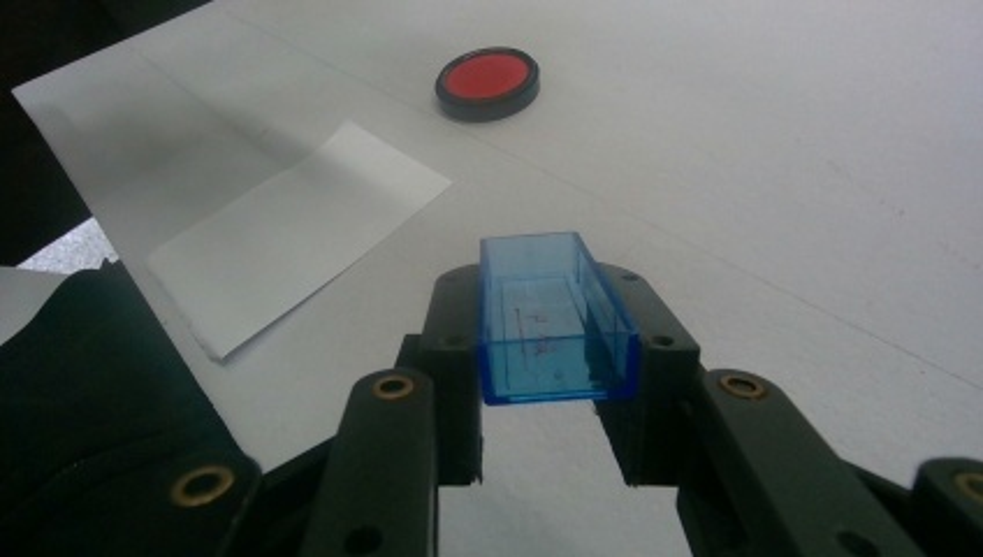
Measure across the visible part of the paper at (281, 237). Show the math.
Actual span ~ 14.8 cm
Edge pixels: (184, 307), (401, 152)
Span in pixels = sqrt((401 - 184)**2 + (307 - 152)**2) = 267 px
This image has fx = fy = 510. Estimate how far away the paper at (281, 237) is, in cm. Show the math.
Depth = focal length * actual span / span in pixels = 510 * 14.8 / 267 = 28.3 cm
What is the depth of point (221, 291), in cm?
26.2
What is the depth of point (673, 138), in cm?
28.0
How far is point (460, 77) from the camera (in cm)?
33.4
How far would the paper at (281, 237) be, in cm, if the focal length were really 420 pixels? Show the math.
Depth = focal length * actual span / span in pixels = 420 * 14.8 / 267 = 23.3 cm
